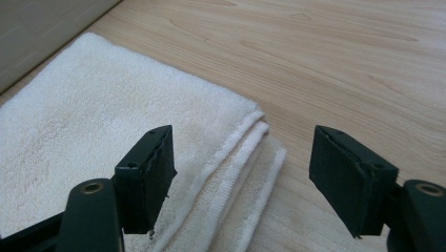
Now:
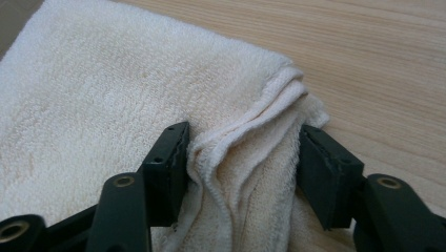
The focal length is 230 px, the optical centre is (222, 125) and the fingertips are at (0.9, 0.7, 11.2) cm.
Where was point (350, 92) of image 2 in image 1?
[298, 135]
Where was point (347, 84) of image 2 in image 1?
[297, 129]
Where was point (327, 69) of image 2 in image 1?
[284, 116]
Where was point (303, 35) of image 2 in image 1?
[269, 86]
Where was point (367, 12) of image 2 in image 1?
[315, 75]
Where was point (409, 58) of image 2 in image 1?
[339, 114]
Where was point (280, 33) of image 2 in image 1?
[252, 82]
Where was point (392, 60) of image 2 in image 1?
[328, 114]
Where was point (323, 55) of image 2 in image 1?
[282, 104]
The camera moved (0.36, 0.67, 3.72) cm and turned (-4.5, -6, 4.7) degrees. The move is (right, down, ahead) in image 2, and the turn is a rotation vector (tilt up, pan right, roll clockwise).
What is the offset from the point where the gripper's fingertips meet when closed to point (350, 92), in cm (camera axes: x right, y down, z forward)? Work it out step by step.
Same point in image 1: (298, 135)
Lens distortion: small
Corrected for the turn = (298, 135) rotated by (4.5, 6, -4.7) degrees = (326, 109)
Disparity in x = 326 − 350 = -24 px
Pixels from centre = 326 − 222 = 104 px
Depth = (focal length × move right − pixels from centre × move ahead) ÷ disparity = (230 × 0.36 − 104 × 3.72) ÷ (-24) = (82.8 − 386.88) ÷ (-24) = -304.08 ÷ (-24) = 12.7 cm
Right of the camera = (x − centre x) × depth ÷ focal length = (350 − 222) × 12.7 ÷ 230 = 7.1 cm
Down from the camera = (y − centre y) × depth ÷ focal length = (92 − 125) × 12.7 ÷ 230 = -1.8 cm
From the fingertips = (right, down, depth) − fingertips = (7.1, -1.8, 12.7) − (0.9, 0.7, 11.2) = (6.2, -2.5, 1.5) cm
Between the fingers? no
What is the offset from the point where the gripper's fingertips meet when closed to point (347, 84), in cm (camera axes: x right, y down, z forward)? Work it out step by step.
Same point in image 1: (297, 129)
Lens distortion: small
Corrected for the turn = (297, 129) rotated by (4.5, 6, -4.7) degrees = (324, 103)
Disparity in x = 324 − 347 = -23 px
Pixels from centre = 324 − 222 = 102 px
Depth = (focal length × move right − pixels from centre × move ahead) ÷ disparity = (230 × 0.36 − 102 × 3.72) ÷ (-23) = (82.8 − 379.44) ÷ (-23) = -296.64 ÷ (-23) = 12.9 cm
Right of the camera = (x − centre x) × depth ÷ focal length = (347 − 222) × 12.9 ÷ 230 = 7.0 cm
Down from the camera = (y − centre y) × depth ÷ focal length = (84 − 125) × 12.9 ÷ 230 = -2.3 cm
From the fingertips = (right, down, depth) − fingertips = (7.0, -2.3, 12.9) − (0.9, 0.7, 11.2) = (6.1, -3.0, 1.7) cm
Between the fingers? no
